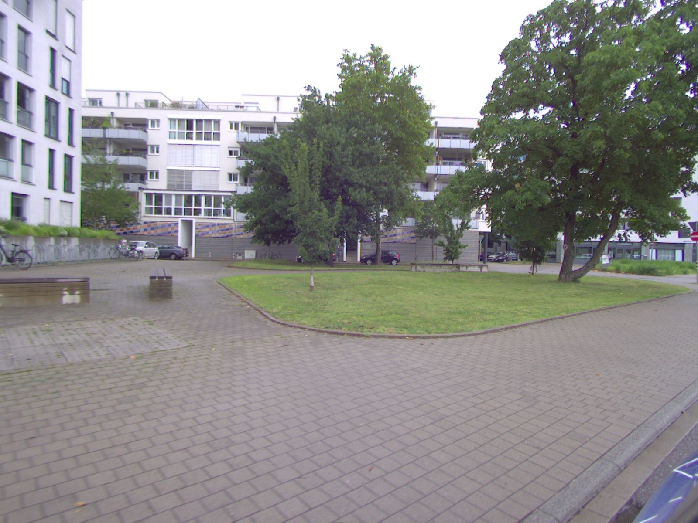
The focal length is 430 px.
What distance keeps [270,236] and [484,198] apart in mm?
18476

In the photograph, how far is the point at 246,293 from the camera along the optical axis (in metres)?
11.2

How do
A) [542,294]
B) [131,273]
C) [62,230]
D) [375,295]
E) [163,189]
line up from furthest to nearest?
[163,189] → [62,230] → [131,273] → [542,294] → [375,295]

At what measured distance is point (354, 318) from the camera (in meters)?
8.02

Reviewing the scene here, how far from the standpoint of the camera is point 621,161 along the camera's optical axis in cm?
1693

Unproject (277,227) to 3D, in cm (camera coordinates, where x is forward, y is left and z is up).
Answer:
(2477, 409, 190)

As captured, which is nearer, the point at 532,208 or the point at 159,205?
the point at 532,208

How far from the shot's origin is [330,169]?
1019 inches

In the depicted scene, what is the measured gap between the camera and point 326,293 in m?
11.3

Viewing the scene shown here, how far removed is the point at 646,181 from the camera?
684 inches

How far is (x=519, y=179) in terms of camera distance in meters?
20.0

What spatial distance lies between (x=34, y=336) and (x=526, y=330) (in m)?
7.97

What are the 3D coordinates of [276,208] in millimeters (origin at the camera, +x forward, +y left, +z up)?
(23927, 4042, 2857)

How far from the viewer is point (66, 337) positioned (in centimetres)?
611

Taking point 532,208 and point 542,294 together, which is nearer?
point 542,294

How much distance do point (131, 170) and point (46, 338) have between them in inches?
1919

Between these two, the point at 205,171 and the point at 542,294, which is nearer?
the point at 542,294

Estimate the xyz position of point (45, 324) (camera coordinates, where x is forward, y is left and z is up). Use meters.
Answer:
(6.92, 4.92, -0.98)

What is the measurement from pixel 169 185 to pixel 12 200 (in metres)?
23.8

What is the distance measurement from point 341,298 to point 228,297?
2.83 metres

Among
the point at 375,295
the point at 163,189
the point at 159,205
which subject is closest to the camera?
the point at 375,295

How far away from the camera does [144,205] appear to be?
151 ft

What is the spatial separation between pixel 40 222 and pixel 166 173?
23.9m
